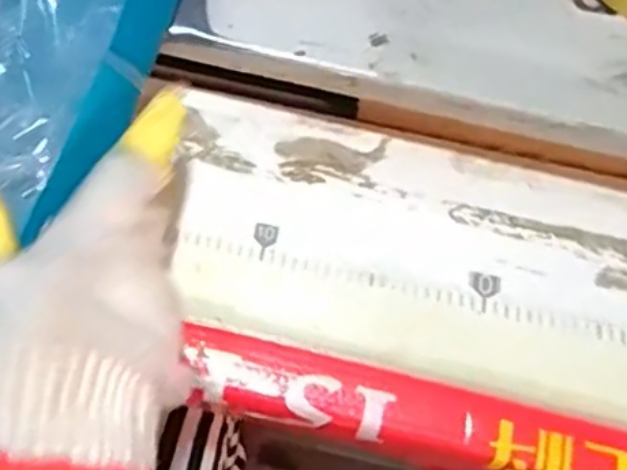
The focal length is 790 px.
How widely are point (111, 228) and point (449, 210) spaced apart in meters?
0.182

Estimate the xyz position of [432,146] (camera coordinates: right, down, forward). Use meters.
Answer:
(0.058, -0.044, 0.405)

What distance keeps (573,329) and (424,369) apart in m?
0.072

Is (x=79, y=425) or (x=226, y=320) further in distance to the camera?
(x=226, y=320)

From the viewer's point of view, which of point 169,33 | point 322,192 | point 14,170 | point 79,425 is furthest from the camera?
point 322,192

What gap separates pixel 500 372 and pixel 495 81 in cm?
12.6

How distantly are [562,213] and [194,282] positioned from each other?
7.00 inches

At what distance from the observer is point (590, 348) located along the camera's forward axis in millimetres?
381

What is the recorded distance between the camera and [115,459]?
256 millimetres

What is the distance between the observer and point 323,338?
35.6 cm

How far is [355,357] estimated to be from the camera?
357 millimetres

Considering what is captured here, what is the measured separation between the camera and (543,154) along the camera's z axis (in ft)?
1.358

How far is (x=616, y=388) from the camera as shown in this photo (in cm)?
37.5

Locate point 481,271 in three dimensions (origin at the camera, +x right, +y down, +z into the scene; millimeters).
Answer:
(75, 16, 385)

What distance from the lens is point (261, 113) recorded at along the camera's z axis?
39.5 cm

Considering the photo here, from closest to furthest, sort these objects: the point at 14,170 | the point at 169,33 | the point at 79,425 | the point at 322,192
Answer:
the point at 79,425 < the point at 14,170 < the point at 169,33 < the point at 322,192

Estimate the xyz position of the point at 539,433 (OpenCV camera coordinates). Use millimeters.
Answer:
(90, 80, 359)

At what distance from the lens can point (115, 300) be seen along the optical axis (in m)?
0.264

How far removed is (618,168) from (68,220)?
27.7 cm

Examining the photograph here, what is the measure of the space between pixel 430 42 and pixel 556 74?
0.182 ft

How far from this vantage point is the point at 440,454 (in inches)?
14.13

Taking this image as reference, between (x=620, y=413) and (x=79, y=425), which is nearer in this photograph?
(x=79, y=425)

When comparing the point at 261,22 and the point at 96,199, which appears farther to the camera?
the point at 261,22
